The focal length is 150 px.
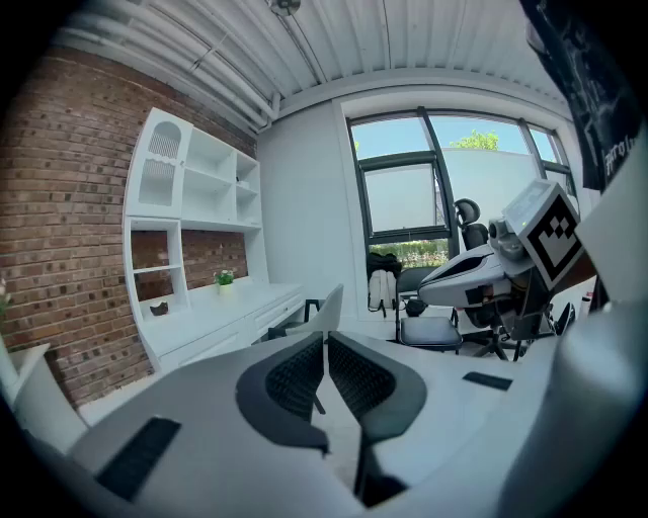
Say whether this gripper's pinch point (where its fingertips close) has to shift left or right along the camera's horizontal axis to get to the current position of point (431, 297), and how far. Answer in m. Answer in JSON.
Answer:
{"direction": "right", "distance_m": 0.122}

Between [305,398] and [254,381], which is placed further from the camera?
[305,398]

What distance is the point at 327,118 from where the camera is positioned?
1.328 meters

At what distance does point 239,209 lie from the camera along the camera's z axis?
1323mm

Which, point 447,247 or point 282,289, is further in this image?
point 447,247

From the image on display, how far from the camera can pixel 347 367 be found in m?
0.080

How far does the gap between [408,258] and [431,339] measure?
0.947m

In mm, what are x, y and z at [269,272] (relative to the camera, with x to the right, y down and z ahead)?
(-587, 143, 1597)

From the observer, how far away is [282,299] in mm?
926

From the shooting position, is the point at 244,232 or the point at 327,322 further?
the point at 244,232

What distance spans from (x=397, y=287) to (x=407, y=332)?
0.358 meters

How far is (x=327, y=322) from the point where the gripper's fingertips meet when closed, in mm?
711

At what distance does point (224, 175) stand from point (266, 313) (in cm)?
110.9

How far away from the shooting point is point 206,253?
1055 millimetres

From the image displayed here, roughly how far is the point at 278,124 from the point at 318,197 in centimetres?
118.2

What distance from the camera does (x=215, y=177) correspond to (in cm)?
83.5

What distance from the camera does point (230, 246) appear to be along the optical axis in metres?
1.301

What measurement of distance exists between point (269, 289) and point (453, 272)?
1108mm

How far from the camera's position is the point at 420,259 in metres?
1.495

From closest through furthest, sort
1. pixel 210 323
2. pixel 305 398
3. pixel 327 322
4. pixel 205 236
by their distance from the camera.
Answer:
1. pixel 305 398
2. pixel 210 323
3. pixel 327 322
4. pixel 205 236

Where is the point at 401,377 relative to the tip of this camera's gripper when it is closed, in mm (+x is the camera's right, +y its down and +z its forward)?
(24, -4, -60)

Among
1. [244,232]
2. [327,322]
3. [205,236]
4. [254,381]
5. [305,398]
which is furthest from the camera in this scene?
[244,232]

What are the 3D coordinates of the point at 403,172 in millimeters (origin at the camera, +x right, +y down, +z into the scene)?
(898, -988, 1481)

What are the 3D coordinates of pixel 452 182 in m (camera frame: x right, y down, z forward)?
(1.366, -0.824, 1.247)

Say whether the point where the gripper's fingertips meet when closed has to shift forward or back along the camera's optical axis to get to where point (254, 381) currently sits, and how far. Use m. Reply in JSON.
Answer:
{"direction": "back", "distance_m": 0.060}

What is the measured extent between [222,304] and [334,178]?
4.515ft

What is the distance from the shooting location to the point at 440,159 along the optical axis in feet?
4.092
